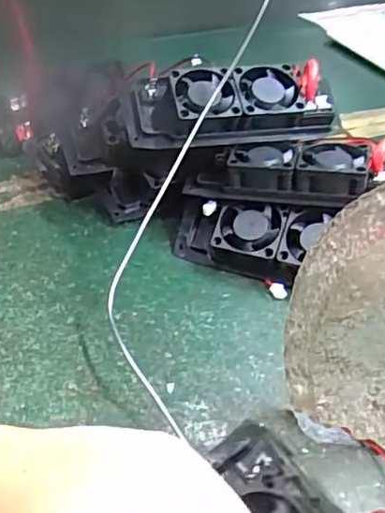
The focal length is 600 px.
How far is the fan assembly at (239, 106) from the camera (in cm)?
39.0
